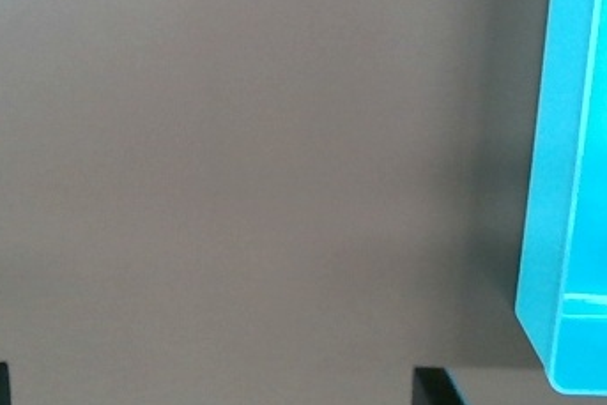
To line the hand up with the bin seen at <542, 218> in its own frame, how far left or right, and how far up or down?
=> right 221mm; down 44mm
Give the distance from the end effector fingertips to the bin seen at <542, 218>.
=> 405mm
